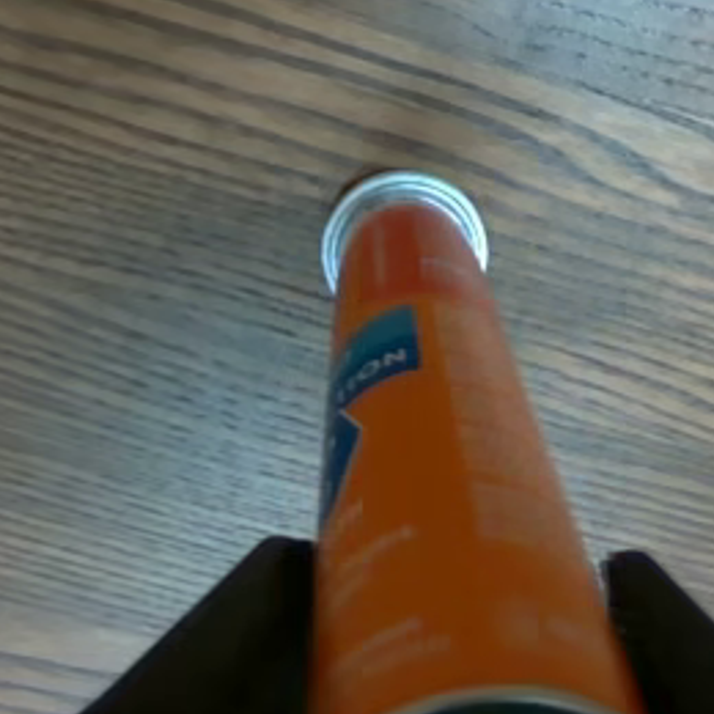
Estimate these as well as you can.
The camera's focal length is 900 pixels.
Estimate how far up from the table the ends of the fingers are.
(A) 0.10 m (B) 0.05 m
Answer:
A
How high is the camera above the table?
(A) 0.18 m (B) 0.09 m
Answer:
A
